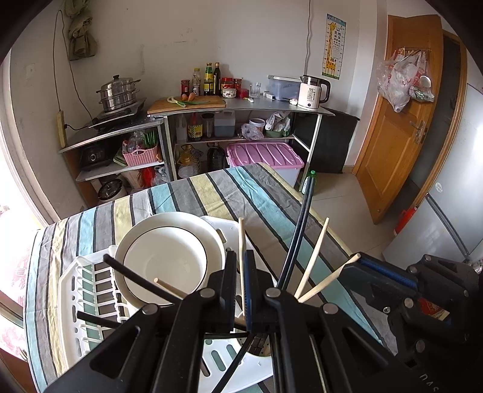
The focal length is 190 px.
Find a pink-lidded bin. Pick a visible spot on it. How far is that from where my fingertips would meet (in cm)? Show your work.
Where the fingertips would meet: pixel (238, 256), depth ≈ 13.1 cm
Pink-lidded bin: pixel (266, 154), depth ≈ 134.6 cm
Forward = object depth − fingertip depth = 134.6 − 13.1 = 121.5 cm
Right of the fingertips ≈ 20.6 cm
Down from the fingertips ≈ -43.5 cm
Distance = √(forward² + right² + down²) = √(121.5² + 20.6² + (-43.5)²) = 130.7 cm
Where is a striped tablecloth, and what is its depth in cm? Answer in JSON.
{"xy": [241, 193], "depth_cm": 43.2}
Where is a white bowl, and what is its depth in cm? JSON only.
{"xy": [166, 259], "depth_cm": 24.4}
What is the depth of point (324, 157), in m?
1.682
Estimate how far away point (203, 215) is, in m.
0.377
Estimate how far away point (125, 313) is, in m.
0.211
